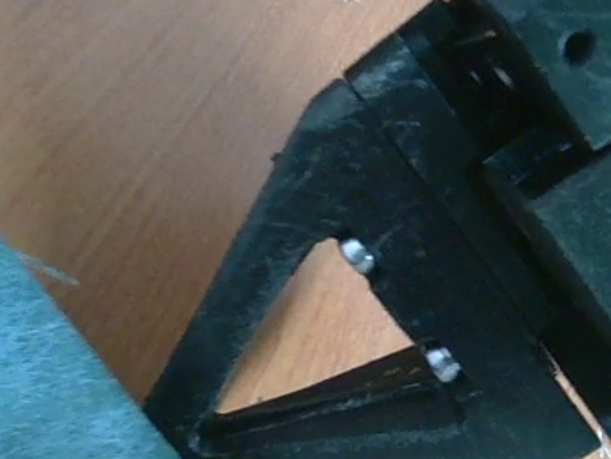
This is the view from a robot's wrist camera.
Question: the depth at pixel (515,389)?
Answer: 10.2 centimeters

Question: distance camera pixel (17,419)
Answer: 9.4 centimeters

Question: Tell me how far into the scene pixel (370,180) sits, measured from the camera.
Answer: 9.7 centimeters

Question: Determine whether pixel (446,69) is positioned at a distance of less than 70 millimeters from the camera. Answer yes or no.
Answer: no

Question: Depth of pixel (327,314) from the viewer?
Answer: 17.6 centimeters

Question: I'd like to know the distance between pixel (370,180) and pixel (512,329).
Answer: 2.9 centimeters

